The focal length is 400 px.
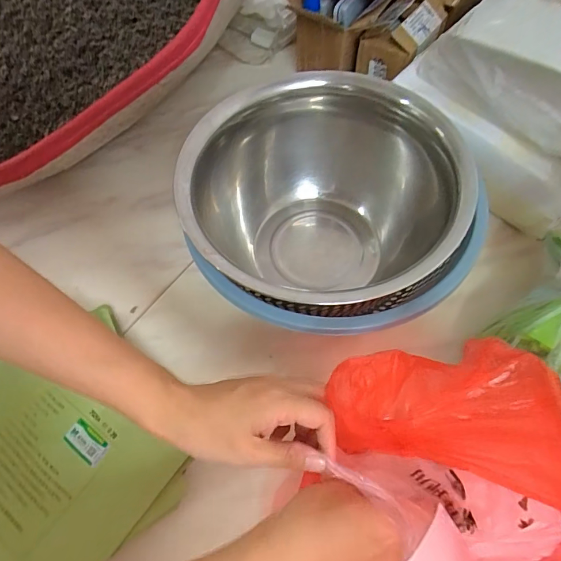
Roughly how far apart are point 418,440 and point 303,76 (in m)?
0.410

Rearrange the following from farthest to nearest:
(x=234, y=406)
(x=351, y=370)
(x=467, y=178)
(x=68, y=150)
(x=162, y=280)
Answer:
(x=162, y=280), (x=68, y=150), (x=467, y=178), (x=351, y=370), (x=234, y=406)

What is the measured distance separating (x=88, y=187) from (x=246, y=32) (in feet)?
1.369

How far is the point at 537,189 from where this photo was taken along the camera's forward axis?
47.0cm

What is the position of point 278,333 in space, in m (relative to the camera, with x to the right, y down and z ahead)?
(-0.002, 0.062, 0.473)

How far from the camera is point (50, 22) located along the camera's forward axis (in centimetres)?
56.0

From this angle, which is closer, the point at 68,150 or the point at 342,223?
the point at 68,150

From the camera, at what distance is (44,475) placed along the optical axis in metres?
0.383

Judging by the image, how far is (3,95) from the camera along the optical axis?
0.584m

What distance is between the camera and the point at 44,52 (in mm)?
562

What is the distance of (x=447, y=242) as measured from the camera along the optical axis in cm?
35.3

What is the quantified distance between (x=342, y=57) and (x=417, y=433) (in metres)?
0.607

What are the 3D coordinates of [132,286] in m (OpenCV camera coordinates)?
(-0.191, 0.008, 0.518)

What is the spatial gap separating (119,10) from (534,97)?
55.7 cm

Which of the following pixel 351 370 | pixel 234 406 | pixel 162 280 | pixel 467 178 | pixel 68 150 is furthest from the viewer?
pixel 162 280

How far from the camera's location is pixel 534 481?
185 mm

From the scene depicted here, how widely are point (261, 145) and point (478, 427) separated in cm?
39.7

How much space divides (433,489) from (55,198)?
578 mm

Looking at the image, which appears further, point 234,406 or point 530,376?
point 234,406

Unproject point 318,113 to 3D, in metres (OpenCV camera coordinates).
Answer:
(0.045, -0.199, 0.478)

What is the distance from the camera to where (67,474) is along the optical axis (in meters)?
0.384

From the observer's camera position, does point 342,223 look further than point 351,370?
Yes

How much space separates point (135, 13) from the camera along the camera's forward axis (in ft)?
1.884
